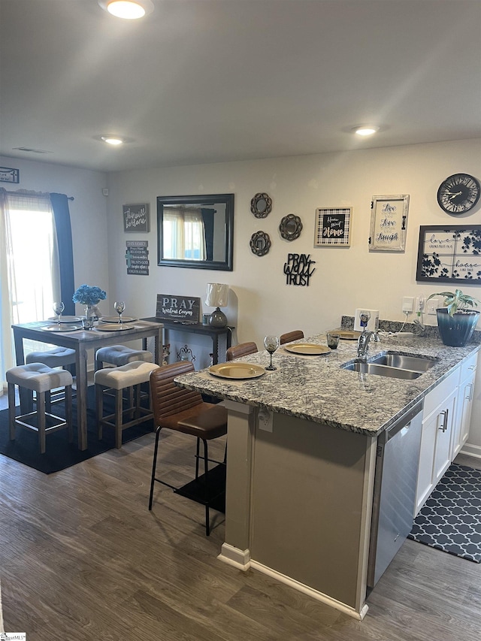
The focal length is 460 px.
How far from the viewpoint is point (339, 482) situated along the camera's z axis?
1.98 meters

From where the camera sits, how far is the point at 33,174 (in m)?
4.89

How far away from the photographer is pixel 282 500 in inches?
85.0

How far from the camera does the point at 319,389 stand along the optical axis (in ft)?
7.45

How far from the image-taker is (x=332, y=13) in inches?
63.2

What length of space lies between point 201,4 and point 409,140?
236cm

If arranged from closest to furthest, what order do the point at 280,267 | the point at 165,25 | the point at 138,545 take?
the point at 165,25
the point at 138,545
the point at 280,267

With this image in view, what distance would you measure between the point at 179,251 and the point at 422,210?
103 inches

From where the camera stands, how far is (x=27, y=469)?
3.26m

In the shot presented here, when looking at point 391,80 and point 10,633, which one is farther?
point 391,80

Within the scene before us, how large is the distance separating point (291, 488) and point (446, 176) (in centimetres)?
267

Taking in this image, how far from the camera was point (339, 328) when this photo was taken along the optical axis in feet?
13.5

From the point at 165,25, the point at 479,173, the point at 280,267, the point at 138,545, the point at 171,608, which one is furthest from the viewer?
the point at 280,267

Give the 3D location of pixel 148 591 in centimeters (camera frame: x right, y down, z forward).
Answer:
(-43, 126, 213)

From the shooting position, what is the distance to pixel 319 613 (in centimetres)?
202

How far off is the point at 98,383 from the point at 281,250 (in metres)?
2.05

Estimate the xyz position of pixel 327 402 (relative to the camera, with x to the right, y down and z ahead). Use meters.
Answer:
(0.39, 0.37, 2.07)

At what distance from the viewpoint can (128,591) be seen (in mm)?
2127

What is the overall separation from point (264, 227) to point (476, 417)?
2.48m

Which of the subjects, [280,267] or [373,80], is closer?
[373,80]

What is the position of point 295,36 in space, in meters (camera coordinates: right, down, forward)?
(0.21, -1.10, 1.78)

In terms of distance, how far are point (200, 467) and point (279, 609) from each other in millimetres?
1423

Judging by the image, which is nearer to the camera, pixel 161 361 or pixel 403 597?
pixel 403 597
